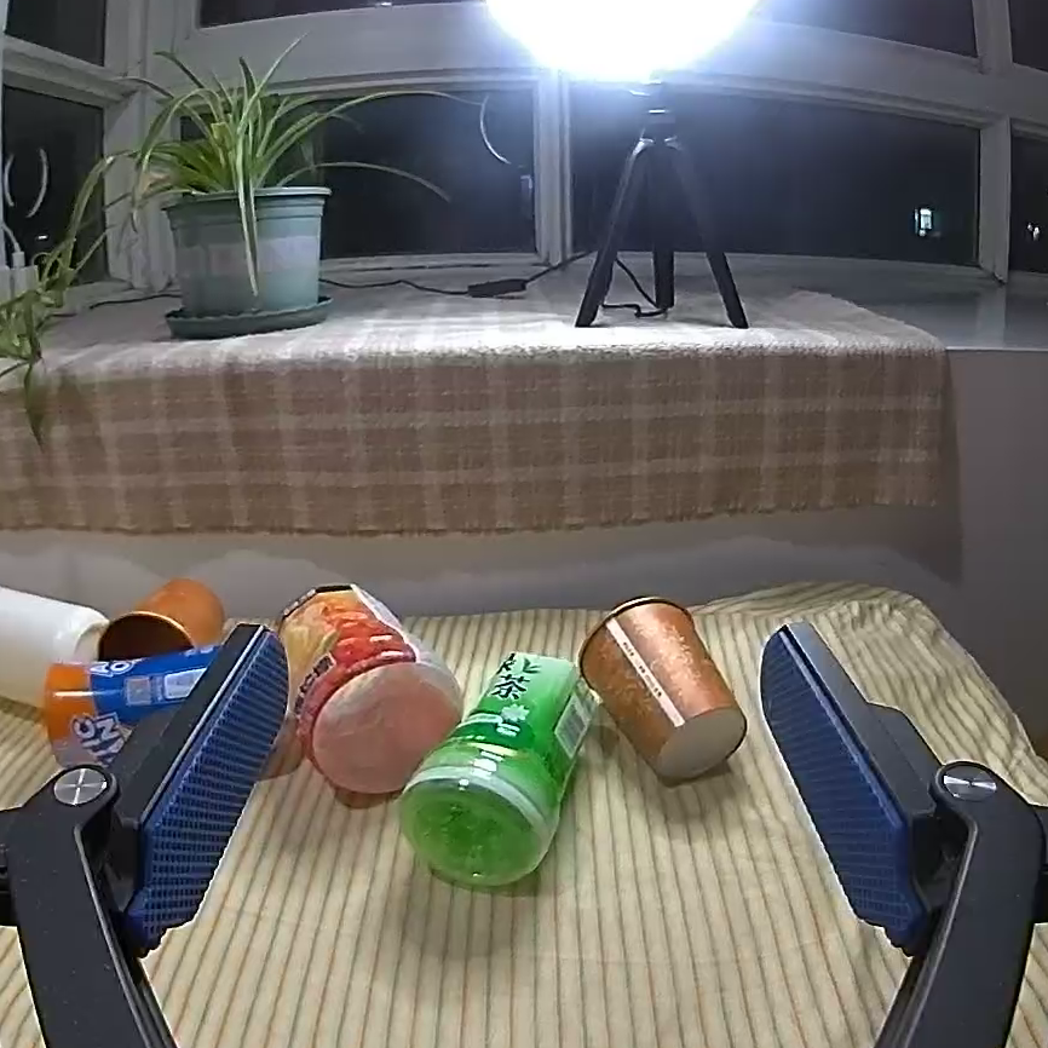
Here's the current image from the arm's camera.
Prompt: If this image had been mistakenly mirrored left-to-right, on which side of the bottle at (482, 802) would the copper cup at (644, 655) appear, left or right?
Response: left

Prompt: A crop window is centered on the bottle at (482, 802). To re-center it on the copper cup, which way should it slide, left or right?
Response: right

